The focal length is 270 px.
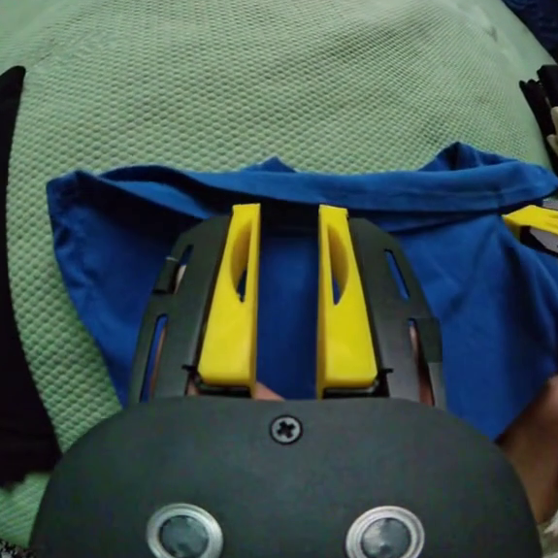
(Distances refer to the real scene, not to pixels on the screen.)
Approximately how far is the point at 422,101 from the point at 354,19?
193 millimetres

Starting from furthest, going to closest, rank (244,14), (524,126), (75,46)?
(524,126)
(244,14)
(75,46)

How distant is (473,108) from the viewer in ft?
1.136

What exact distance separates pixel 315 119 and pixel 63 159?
11.38 inches

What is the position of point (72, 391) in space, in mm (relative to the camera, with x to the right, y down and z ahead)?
(-202, 121, 217)

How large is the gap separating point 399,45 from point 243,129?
0.353m

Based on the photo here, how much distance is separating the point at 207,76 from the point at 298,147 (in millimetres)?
141

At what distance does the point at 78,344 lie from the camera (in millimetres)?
218

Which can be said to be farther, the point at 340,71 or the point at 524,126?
the point at 524,126

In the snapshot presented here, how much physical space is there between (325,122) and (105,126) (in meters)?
0.253

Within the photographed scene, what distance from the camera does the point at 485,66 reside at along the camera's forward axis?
1.273 feet

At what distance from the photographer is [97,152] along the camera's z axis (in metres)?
0.223

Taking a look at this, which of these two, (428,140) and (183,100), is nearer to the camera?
(183,100)

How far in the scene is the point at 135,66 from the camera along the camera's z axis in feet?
0.767

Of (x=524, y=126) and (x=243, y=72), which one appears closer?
(x=243, y=72)

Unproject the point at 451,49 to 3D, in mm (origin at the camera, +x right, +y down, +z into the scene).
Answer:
(374, -472, 367)

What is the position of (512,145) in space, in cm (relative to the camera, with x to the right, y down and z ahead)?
(45.1, -23.3, 35.7)

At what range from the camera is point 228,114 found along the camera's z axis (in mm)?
257

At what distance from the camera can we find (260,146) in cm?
26.3

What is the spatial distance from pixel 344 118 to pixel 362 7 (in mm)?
311

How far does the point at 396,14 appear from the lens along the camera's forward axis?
0.344 meters

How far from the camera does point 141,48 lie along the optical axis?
236mm

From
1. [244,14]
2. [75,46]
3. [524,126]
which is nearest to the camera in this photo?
[75,46]
